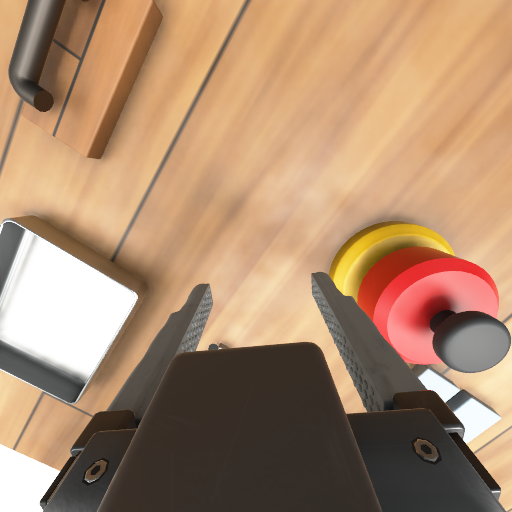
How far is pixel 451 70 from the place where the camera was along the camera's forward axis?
0.192 metres

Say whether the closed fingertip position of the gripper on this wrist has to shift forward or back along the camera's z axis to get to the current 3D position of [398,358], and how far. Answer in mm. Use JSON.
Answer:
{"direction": "back", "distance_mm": 86}

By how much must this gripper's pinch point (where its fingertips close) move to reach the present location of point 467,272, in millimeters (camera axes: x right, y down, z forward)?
(139, -12, -9)

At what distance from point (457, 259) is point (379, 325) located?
70 mm

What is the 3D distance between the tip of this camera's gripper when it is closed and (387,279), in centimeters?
9.5

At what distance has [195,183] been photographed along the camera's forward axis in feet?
0.740

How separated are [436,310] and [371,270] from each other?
5.1 centimetres

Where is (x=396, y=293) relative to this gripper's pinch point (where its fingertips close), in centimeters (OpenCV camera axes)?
(9.6, 0.3, -0.1)

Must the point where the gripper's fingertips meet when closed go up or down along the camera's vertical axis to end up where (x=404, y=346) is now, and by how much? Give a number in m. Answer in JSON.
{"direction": "down", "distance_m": 0.045}

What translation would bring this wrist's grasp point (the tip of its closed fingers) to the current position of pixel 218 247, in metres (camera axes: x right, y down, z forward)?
(-0.043, -0.032, 0.076)

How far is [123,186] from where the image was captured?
0.229 meters

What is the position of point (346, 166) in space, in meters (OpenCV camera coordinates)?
(0.084, -0.083, 0.216)

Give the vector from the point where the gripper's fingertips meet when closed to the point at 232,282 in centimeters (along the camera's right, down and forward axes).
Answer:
(-2.9, 0.5, 8.7)

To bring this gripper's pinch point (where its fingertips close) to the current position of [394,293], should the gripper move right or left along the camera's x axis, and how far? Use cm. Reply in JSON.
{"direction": "right", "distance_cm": 9.5}

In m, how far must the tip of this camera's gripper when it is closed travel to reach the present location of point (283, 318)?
0.112

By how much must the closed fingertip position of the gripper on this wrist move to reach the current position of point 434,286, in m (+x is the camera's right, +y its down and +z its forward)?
(0.119, -0.002, -0.006)

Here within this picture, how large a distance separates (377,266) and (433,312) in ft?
0.161

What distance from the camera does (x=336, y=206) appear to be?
0.227 meters

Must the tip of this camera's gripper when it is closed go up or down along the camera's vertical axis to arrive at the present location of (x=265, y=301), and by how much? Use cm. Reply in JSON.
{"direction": "down", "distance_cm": 2.7}

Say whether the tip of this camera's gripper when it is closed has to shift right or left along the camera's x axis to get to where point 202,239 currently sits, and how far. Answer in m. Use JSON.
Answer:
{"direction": "left", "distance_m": 0.059}
